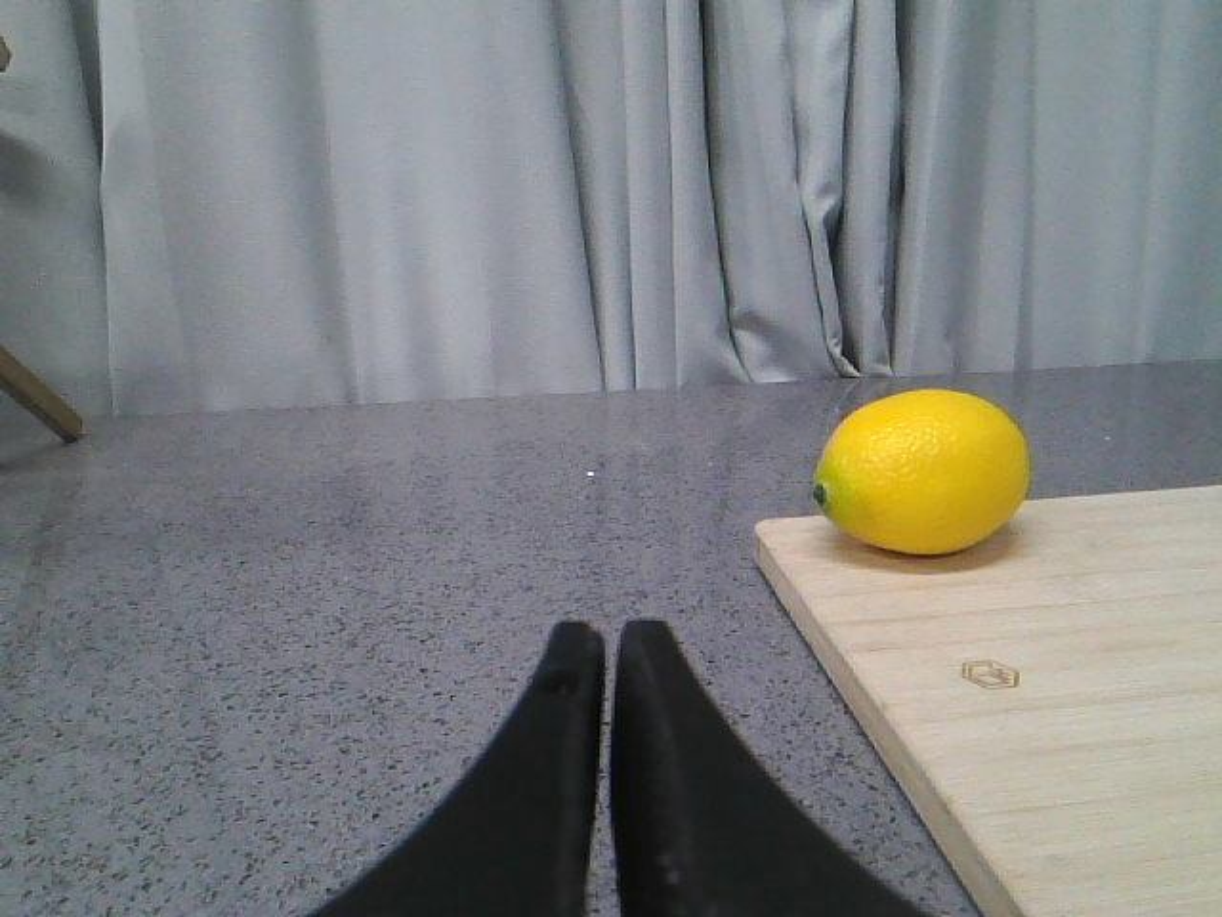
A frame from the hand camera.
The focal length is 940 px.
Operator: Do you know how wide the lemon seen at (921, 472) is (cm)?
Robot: 8.1 cm
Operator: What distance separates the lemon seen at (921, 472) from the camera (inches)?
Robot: 13.9 in
